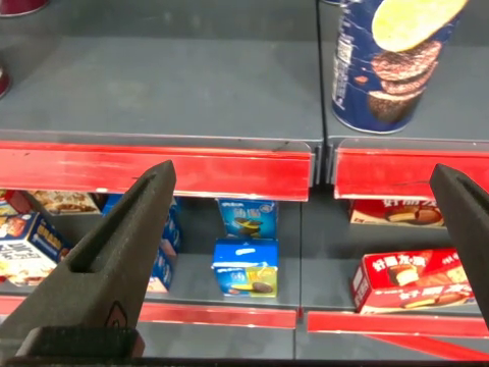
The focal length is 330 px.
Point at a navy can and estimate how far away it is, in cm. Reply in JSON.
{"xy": [395, 31], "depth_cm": 20.6}
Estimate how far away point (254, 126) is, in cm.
27.9
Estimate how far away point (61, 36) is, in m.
0.368
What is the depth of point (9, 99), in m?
0.303
